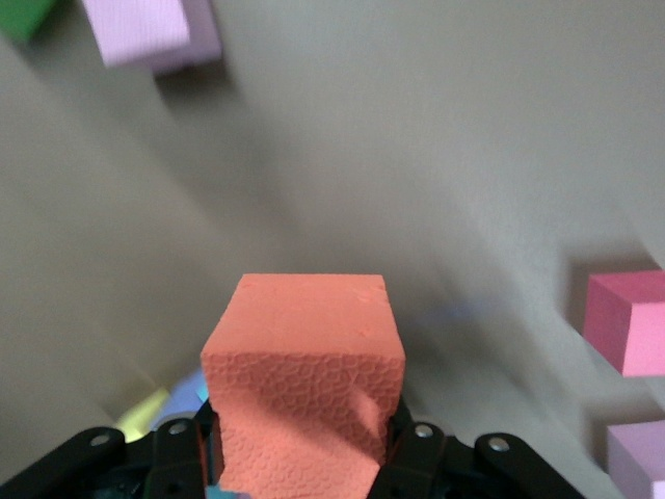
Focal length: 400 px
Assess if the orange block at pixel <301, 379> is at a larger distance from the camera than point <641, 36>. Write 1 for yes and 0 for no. 0
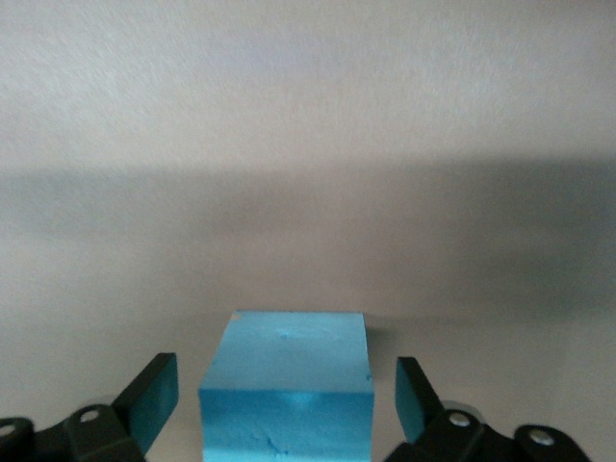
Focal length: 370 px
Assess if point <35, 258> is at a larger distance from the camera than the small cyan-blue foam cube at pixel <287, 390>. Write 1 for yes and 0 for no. 1
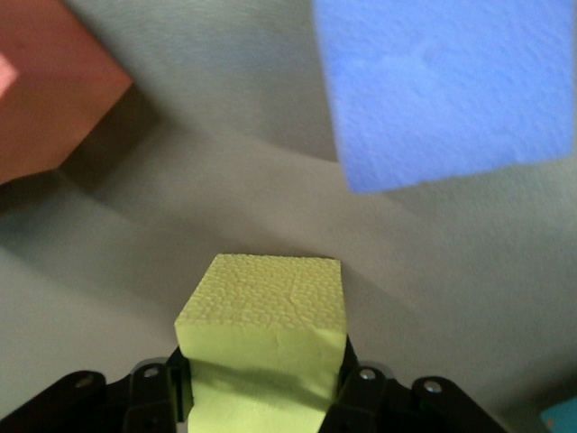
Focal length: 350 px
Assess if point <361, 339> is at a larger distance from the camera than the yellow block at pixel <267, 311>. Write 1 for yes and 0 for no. 1
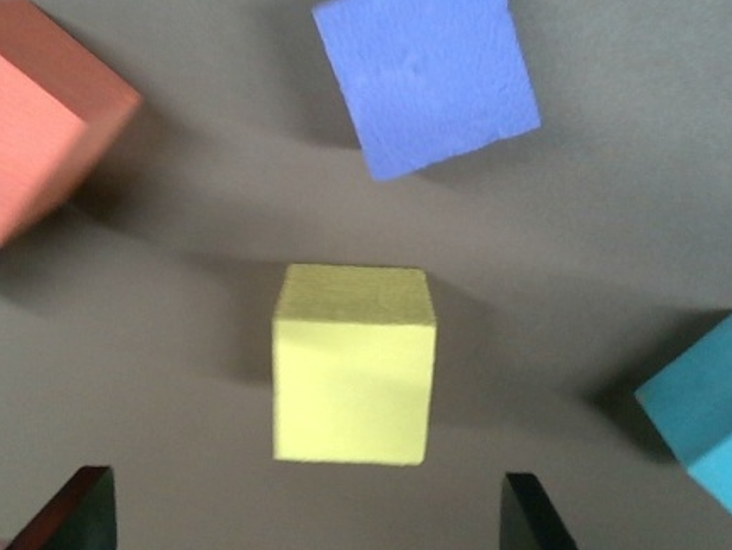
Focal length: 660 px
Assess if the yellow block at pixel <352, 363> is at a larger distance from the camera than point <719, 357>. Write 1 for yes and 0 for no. 0
